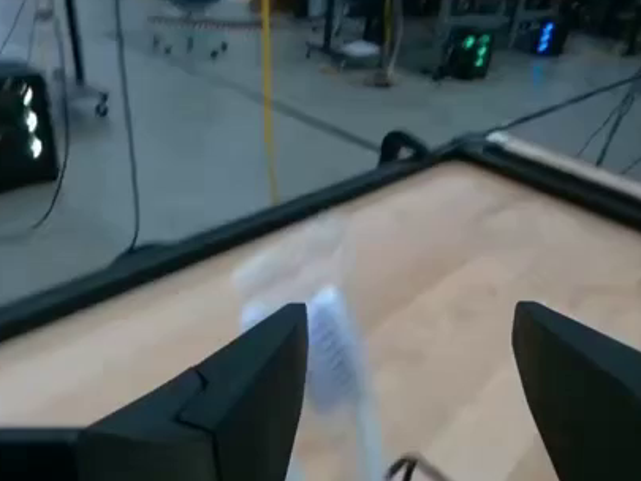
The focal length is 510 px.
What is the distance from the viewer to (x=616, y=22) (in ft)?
17.773

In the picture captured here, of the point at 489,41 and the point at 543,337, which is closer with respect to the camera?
the point at 543,337

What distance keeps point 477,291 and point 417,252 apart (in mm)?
77

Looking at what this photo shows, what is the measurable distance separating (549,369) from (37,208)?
2.476 m

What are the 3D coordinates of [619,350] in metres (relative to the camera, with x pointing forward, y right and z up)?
(0.077, 0.047, -0.017)

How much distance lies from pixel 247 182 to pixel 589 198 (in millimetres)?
2110

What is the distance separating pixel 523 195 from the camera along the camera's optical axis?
658 millimetres

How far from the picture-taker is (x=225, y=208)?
2359mm

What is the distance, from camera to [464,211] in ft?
1.974

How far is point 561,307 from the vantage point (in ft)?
1.489

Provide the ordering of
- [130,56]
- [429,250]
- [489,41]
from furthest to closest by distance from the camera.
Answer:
1. [489,41]
2. [130,56]
3. [429,250]

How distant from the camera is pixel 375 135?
3.393m

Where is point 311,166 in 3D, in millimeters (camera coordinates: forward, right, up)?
(2837, -47, 407)

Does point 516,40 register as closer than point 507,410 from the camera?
No

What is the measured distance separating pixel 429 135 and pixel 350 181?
303.4 cm

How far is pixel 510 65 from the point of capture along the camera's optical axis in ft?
18.289

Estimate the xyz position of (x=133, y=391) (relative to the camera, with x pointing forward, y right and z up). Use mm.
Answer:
(341, -119, -97)

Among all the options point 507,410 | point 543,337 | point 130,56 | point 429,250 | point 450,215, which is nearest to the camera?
point 543,337

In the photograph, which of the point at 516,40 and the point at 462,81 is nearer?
the point at 462,81

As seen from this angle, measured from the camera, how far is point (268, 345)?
8.3 centimetres

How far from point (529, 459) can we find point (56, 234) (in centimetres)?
211.4

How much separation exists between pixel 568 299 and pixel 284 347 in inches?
17.71

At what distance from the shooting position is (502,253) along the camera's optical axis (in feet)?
1.724
